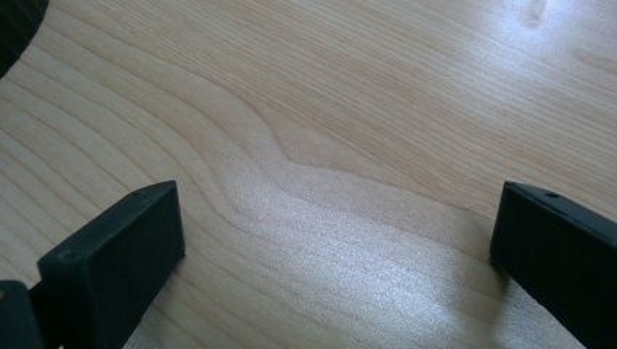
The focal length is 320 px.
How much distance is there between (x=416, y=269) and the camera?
0.323 feet

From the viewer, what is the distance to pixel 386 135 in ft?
0.39

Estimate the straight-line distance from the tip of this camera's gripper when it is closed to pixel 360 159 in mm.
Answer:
16

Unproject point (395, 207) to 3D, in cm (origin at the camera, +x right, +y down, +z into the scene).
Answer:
(2.9, 1.1, 10.7)

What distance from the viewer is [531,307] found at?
94 millimetres

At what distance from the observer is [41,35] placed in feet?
0.46

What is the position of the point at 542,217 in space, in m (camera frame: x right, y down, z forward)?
(0.053, 0.010, 0.071)

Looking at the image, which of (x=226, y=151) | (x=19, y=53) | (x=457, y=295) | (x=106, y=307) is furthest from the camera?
(x=19, y=53)

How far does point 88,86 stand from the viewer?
0.13 metres

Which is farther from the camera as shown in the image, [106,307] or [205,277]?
[205,277]

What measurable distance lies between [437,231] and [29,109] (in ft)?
0.53

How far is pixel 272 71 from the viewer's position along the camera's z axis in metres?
0.13

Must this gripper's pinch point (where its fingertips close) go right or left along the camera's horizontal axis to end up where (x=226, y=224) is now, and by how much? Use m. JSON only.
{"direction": "left", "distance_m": 0.036}

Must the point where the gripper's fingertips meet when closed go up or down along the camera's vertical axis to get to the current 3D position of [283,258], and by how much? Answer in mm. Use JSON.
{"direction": "down", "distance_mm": 20}

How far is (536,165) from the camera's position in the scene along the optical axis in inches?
4.48

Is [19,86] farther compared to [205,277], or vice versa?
[19,86]

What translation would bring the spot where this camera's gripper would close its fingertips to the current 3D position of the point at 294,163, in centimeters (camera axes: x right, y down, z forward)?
(-1.4, -1.0, 0.2)

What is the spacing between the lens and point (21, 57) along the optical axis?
5.34 inches

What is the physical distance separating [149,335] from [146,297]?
31 millimetres

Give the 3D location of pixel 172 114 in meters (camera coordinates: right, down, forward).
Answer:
(-0.053, -0.023, 0.123)

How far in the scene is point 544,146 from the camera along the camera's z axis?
117 mm

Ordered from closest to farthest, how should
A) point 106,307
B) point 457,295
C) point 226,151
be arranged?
1. point 106,307
2. point 457,295
3. point 226,151

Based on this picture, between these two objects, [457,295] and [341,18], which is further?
[341,18]

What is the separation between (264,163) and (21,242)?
82 mm

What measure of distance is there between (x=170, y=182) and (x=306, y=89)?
0.07m

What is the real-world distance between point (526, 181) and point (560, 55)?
0.07 m

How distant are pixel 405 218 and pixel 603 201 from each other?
69mm
